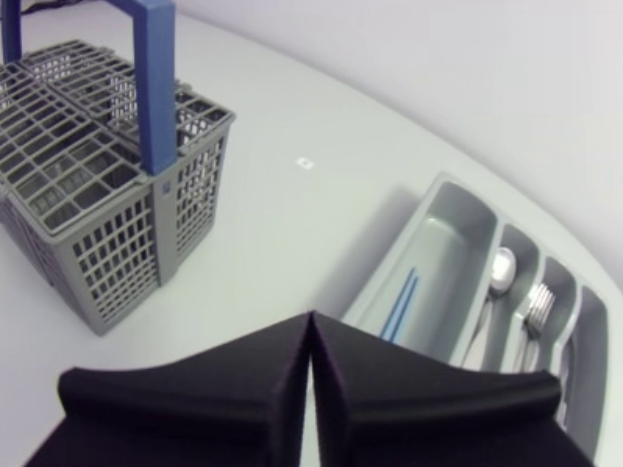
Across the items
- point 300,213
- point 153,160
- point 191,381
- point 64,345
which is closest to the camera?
point 191,381

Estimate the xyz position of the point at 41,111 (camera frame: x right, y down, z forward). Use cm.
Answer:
(-17.8, -7.9, 17.3)

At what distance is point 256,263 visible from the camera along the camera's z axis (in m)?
0.301

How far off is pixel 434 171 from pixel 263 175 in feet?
0.843

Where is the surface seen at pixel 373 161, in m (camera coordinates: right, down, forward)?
(0.082, -0.094, 0.454)

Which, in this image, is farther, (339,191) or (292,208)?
(339,191)

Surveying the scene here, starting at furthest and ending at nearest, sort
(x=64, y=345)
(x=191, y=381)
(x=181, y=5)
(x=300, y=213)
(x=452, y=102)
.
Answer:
(x=181, y=5)
(x=452, y=102)
(x=300, y=213)
(x=64, y=345)
(x=191, y=381)

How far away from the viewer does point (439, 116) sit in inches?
21.95

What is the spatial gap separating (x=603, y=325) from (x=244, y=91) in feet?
1.887

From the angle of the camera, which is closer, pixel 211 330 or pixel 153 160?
pixel 153 160

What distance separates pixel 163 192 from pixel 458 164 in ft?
1.543

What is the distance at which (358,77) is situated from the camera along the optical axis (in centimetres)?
58.8

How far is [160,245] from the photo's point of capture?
218mm

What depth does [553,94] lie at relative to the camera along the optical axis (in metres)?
0.430

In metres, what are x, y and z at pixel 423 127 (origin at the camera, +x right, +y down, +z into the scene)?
(0.197, -0.186, 0.583)

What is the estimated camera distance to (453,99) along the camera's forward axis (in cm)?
52.7

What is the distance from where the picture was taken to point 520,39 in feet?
1.344

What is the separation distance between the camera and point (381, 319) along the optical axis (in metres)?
0.295

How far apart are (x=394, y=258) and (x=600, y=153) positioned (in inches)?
18.20

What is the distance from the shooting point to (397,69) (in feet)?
1.786

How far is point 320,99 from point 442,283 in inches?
13.44

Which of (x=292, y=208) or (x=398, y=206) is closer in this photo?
(x=292, y=208)

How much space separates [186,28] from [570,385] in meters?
0.856
